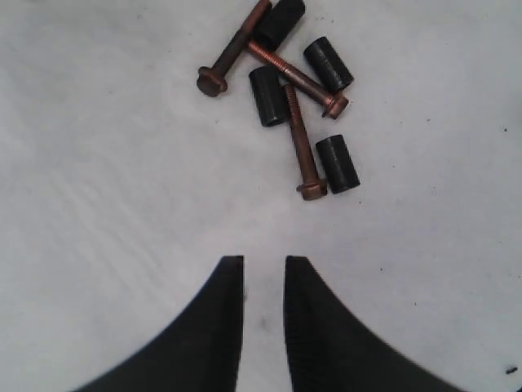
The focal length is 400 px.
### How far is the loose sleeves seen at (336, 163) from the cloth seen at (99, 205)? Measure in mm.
144 mm.

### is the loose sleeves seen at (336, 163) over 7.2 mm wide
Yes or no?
Yes.

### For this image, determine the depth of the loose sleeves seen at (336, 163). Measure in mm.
246 mm.

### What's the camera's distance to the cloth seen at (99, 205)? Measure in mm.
238 mm.

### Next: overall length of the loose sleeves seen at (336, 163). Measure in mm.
35 mm.

